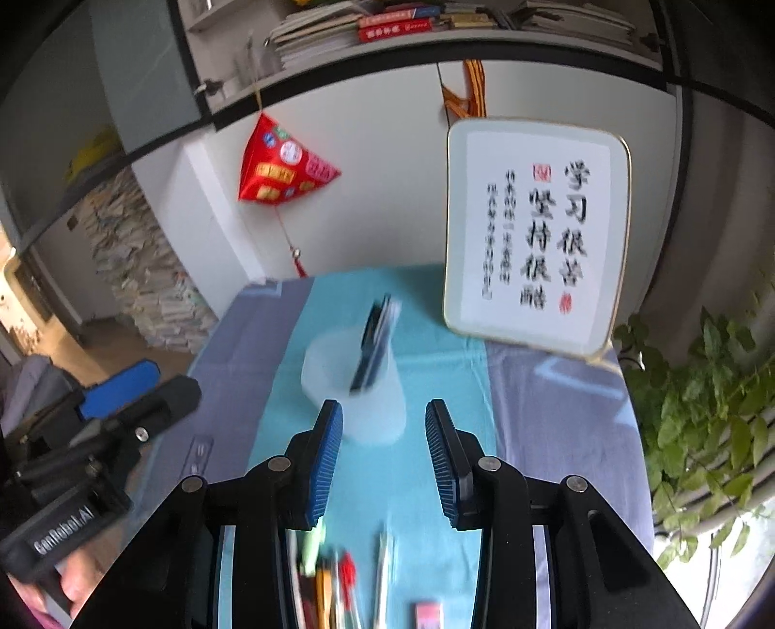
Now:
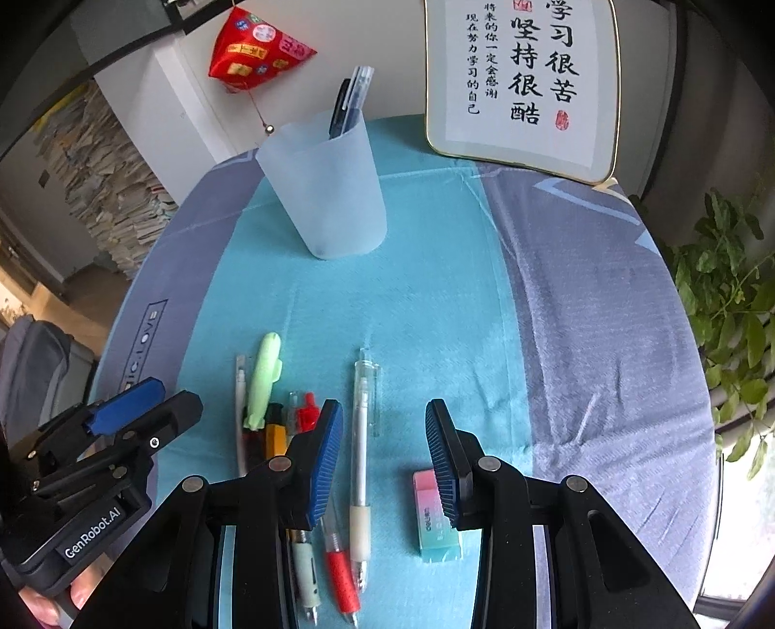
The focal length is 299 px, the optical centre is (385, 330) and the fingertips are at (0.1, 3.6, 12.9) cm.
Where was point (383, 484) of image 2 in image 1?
[396, 610]
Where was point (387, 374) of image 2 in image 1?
[401, 546]
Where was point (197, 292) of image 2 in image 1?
[240, 444]
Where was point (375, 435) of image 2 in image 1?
[392, 581]
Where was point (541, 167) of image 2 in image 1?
[542, 345]
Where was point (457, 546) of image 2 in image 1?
out of view
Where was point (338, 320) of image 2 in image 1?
[365, 498]
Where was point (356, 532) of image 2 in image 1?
out of view
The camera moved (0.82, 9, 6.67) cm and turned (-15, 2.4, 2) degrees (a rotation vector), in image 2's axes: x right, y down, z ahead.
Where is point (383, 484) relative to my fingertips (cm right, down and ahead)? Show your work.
In image 1: (396, 610)
Lens distortion: too large to triangulate
Estimated depth ≈ 13.7 cm
Right of the camera ≈ -0.1 cm
Down from the camera ≈ 7.8 cm
Offset = (right, down, depth) - fingertips = (-0.1, 7.8, 13.7) - (0.1, 3.6, 12.9) = (-0.2, 4.2, 0.8) cm
Would the fingertips close on that exact spot? no
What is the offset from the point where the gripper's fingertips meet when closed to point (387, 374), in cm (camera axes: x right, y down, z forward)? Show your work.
In image 1: (401, 546)
Lens distortion: too large to triangulate
Estimated depth ≈ 16.6 cm
Right of the camera = (x - centre x) · depth / focal length = (387 - 385) · 16.6 / 299 = 0.1 cm
Down from the camera = (y - centre y) · depth / focal length = (374 - 330) · 16.6 / 299 = 2.4 cm
Offset = (right, down, depth) - fingertips = (0.1, 2.4, 16.6) - (0.1, 3.6, 12.9) = (0.0, -1.2, 3.7) cm
Would the fingertips close on that exact spot? no
